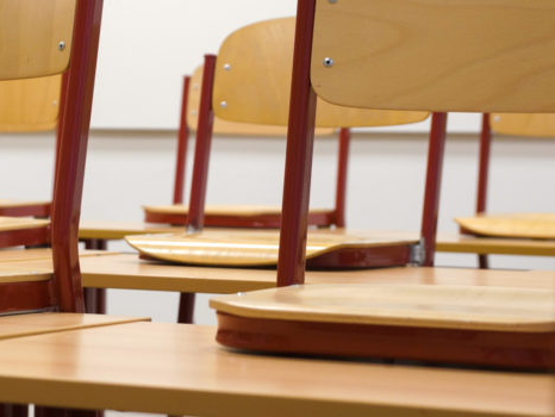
how much deeper in the frame is the wooden chair located at x=267, y=106 than the point at x=493, y=58
Reply in plain English. -> Just about 120 cm.
how much deeper in the frame is the point at x=251, y=91 than the point at x=11, y=37
Reply in plain English. -> Just about 100 cm.
I need to know which is nearer the camera, the point at x=347, y=6 or the chair backrest located at x=272, y=78. Reply in plain English. -> The point at x=347, y=6, it seems.
How far from the camera would you say the red painted metal tube located at x=203, y=147 is? Reply in plain English. -> Its depth is about 343 cm.
Find the real distance, not the image one, between the red painted metal tube located at x=203, y=147 and the point at x=347, y=6. Reply in plain English. -> I get 120 cm.
Length of the straight line joining the point at x=251, y=91 and the chair backrest located at x=272, y=78? Reply in plain English. -> I'd say 5 cm.
Give an estimate of the distance between the wooden chair located at x=267, y=106 and the point at x=493, y=58. Reply in plain English. -> Just about 120 cm.
